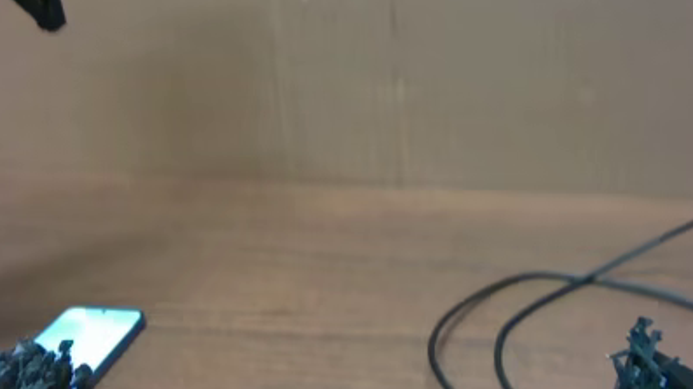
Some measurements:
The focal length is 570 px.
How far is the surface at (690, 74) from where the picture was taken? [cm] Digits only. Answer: 52.7
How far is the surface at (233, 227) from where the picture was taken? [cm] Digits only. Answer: 60.7
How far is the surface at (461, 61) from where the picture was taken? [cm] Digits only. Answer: 59.3
